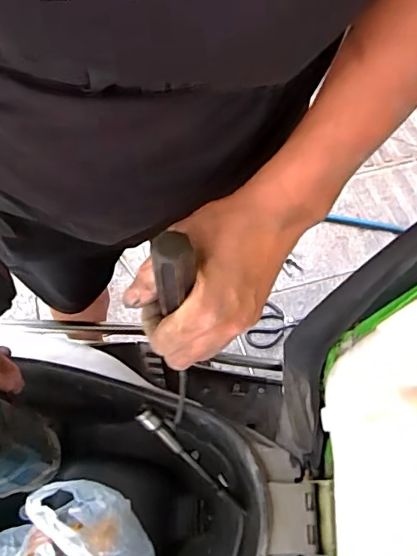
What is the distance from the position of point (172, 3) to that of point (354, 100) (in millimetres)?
163

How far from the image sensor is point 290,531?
1.659 feet

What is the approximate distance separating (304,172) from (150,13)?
0.16 metres

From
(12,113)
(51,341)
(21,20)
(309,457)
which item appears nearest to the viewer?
(21,20)

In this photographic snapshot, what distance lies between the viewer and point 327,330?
0.41m

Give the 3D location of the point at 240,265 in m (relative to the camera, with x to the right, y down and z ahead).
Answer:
(0.020, -0.007, 0.329)

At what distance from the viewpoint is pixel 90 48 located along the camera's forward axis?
0.657ft

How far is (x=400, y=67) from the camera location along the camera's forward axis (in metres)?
0.31

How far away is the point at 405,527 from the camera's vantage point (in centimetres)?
43.0

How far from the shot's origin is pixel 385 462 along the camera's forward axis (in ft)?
1.49

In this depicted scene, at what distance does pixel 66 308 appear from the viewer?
2.545 ft

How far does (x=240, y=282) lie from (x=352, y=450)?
0.769ft

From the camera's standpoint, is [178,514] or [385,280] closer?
[385,280]

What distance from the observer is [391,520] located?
0.44 meters

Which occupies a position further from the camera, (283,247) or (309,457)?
(309,457)

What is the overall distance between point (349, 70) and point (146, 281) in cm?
18.2

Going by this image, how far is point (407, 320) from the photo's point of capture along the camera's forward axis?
35.1 centimetres

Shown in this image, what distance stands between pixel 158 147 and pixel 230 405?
2.123 ft

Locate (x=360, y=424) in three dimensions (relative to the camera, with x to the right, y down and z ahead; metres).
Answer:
(0.135, 0.130, 0.453)

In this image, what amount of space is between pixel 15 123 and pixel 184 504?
509 millimetres

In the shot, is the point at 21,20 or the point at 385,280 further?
the point at 385,280

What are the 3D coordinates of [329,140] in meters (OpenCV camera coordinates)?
(0.073, -0.082, 0.323)

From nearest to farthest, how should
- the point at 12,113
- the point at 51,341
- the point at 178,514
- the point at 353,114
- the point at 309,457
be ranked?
the point at 12,113 < the point at 353,114 < the point at 309,457 < the point at 178,514 < the point at 51,341
